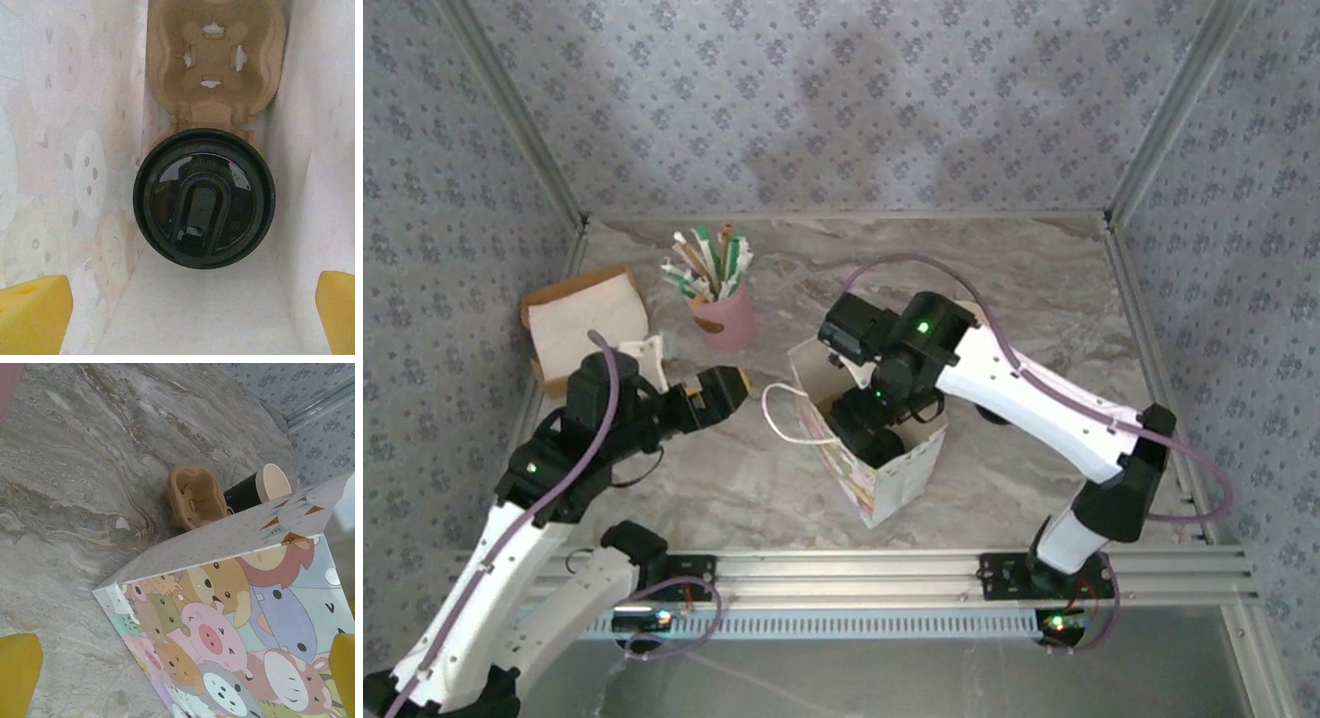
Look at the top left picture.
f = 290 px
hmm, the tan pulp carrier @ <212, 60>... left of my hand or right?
right

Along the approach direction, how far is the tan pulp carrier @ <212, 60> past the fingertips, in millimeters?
roughly 221 mm

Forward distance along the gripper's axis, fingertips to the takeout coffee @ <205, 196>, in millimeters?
roughly 76 mm

